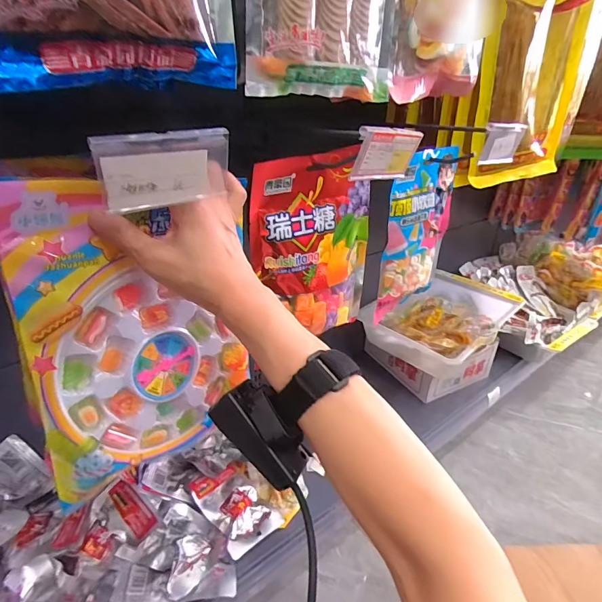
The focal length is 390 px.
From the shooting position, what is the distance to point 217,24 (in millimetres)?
294

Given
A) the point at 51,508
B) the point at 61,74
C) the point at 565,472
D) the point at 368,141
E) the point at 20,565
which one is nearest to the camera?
the point at 61,74

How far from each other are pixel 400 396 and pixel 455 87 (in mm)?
674

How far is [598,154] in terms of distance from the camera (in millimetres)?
899

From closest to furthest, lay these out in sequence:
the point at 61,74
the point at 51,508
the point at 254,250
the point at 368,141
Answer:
the point at 61,74 → the point at 368,141 → the point at 254,250 → the point at 51,508

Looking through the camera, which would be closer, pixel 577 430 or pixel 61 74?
pixel 61 74

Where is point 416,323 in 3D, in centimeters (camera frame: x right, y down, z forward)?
(27.2, 5.2, 92.4)

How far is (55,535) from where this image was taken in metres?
0.536

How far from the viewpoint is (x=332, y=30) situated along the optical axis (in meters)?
0.336

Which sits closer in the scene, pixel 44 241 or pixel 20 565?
pixel 44 241

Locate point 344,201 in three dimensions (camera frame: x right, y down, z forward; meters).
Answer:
(0.049, -0.114, 0.451)

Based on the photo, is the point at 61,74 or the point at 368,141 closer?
the point at 61,74

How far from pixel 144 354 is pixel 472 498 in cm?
79.9

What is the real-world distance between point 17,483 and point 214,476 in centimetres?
28.2

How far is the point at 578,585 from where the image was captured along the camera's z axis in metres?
0.480

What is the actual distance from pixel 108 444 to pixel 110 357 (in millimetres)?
71

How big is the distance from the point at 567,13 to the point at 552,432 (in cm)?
90.0

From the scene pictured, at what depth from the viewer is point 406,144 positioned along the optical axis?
353mm

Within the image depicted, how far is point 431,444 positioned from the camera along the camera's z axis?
84.5cm

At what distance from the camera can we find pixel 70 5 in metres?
0.229

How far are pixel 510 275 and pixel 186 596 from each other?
107.2 cm

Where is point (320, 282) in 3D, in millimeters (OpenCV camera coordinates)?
(23, -22, 459)

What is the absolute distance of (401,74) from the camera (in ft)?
1.485
